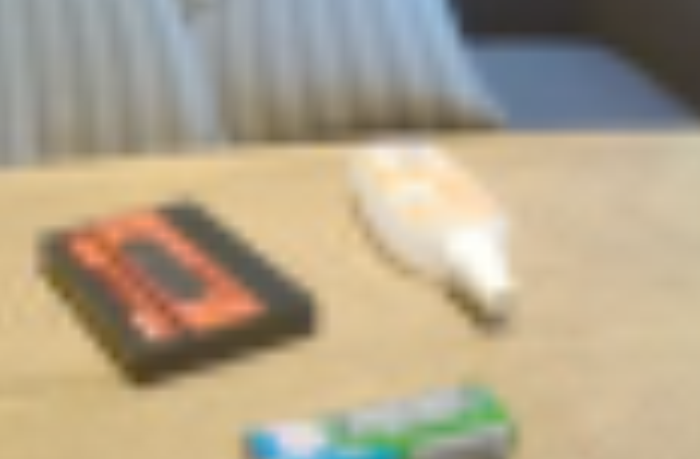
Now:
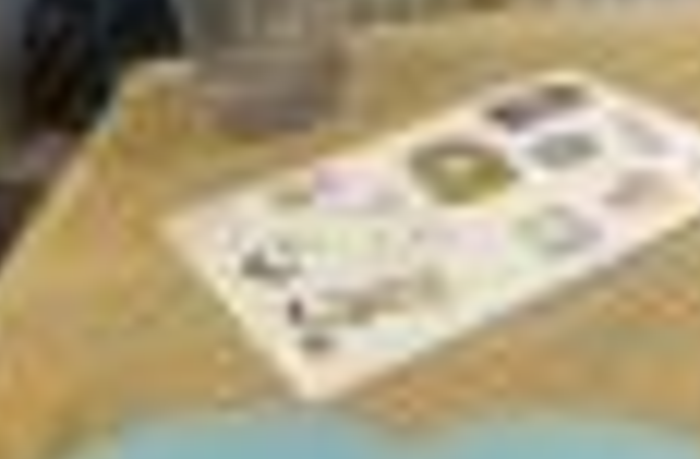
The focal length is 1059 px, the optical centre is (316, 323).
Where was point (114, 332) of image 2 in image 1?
out of view
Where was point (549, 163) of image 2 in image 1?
out of view
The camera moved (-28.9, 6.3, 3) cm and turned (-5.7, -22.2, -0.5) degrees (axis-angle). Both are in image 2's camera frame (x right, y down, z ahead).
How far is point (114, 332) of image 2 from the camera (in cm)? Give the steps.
Same point in image 1: out of view, so can't triangulate
Depth: about 39.3 cm
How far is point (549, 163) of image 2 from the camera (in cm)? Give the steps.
Same point in image 1: out of view, so can't triangulate
Depth: about 43.2 cm
